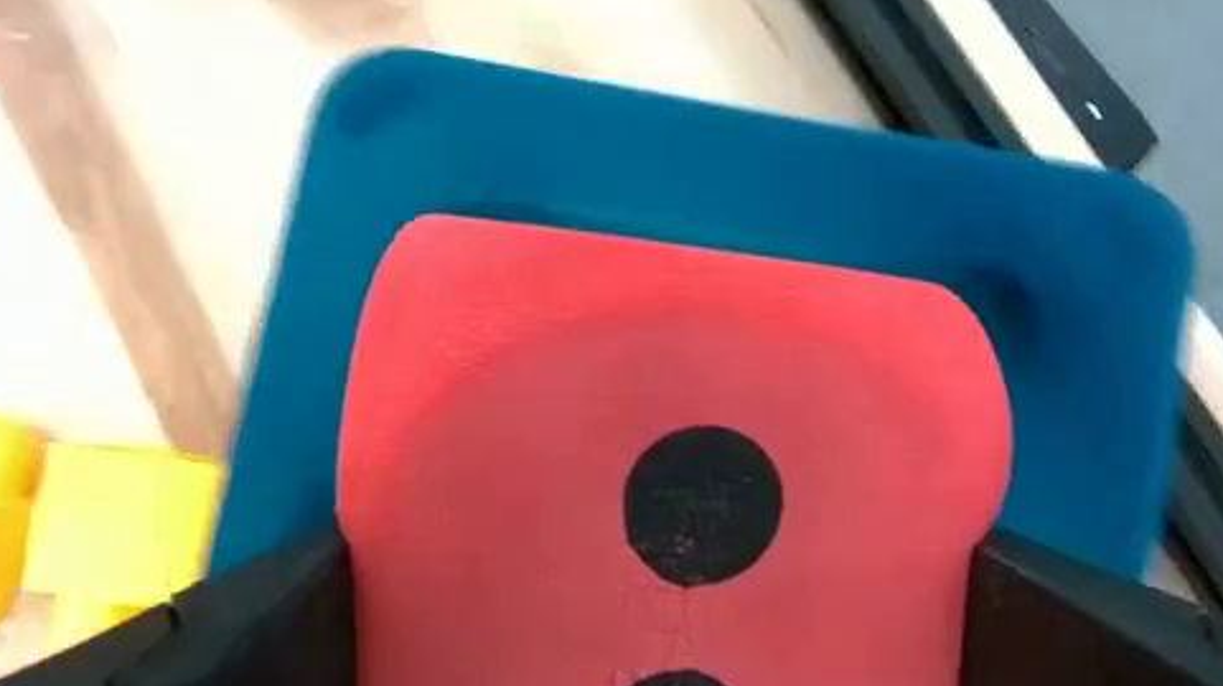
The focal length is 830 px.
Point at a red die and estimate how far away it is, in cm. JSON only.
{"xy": [672, 570], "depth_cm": 8.9}
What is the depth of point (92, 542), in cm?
21.0
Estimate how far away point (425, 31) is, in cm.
25.5
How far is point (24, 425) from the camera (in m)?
0.235
